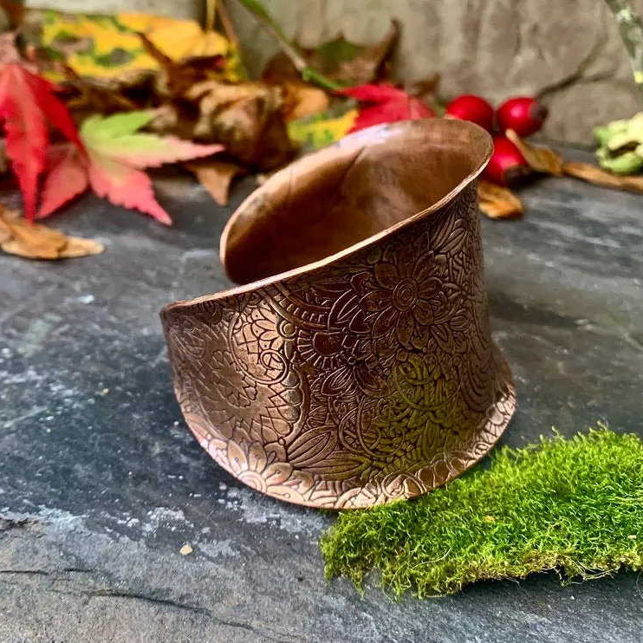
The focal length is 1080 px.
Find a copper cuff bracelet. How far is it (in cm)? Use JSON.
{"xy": [352, 326], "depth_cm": 17.9}
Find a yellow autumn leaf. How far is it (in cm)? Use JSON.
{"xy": [121, 44], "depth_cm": 28.9}
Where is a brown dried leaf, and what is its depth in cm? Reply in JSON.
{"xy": [9, 229], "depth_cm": 24.8}
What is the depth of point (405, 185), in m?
0.212
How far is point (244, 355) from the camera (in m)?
0.183
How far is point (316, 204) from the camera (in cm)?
22.1
